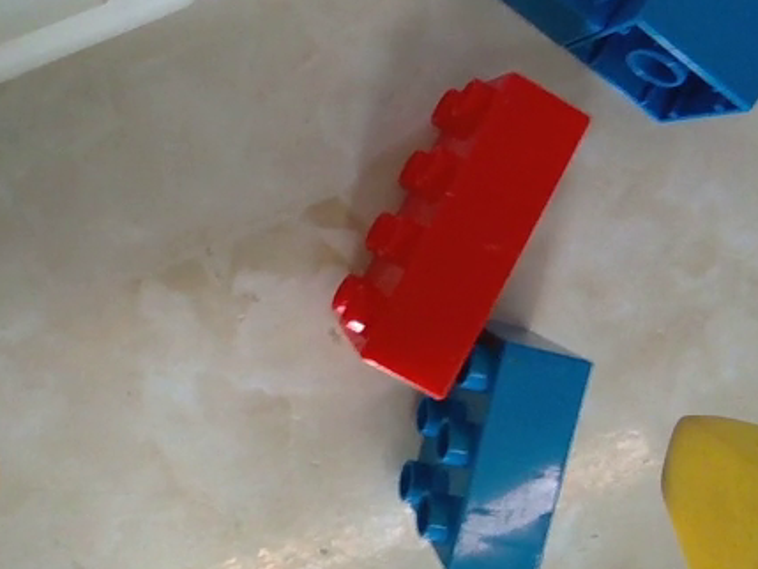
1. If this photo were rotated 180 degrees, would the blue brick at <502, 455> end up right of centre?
no
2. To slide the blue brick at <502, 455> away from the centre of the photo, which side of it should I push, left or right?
left
